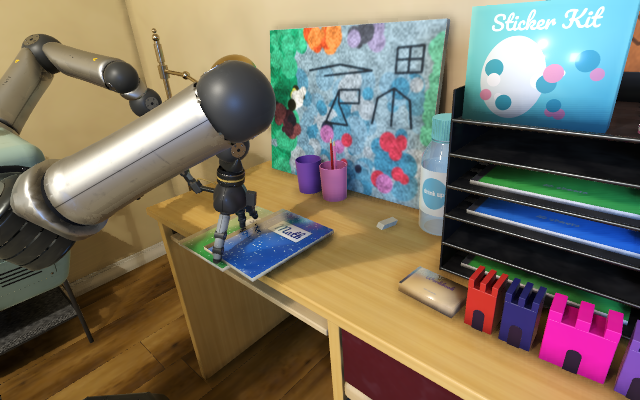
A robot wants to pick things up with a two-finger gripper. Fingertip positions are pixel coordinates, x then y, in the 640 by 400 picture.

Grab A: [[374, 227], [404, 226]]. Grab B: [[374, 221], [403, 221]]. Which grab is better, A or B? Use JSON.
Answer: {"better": "B", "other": "slips"}

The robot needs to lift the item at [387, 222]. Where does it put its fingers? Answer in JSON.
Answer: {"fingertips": [[381, 218], [398, 229]]}

